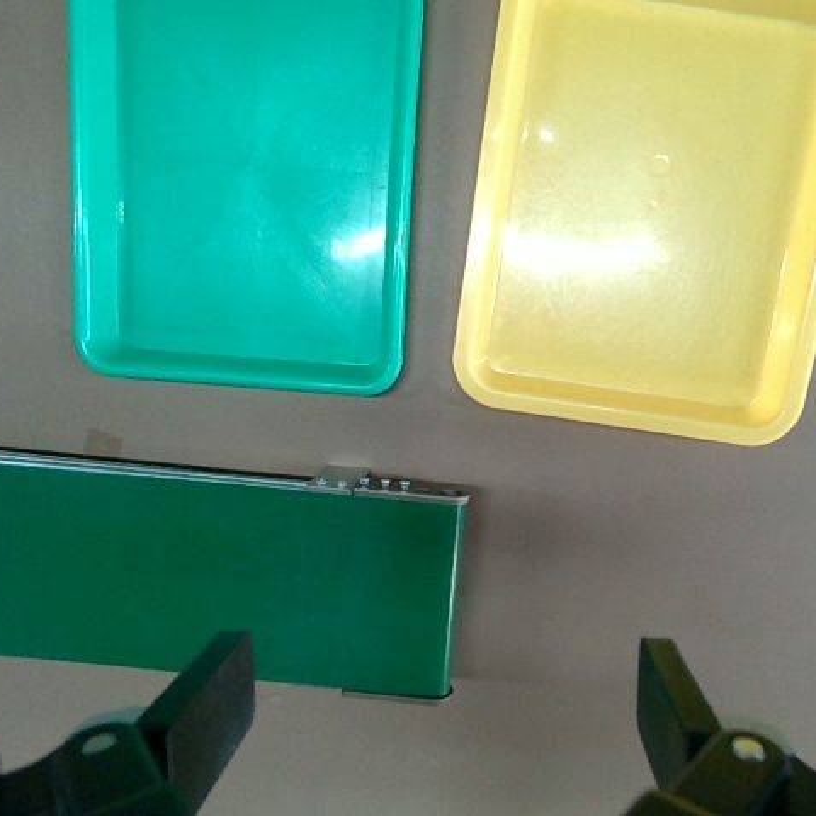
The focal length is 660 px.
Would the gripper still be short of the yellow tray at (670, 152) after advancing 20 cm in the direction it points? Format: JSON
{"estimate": true}
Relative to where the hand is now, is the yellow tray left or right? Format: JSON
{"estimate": "right"}
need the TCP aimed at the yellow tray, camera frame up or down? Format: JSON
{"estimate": "up"}
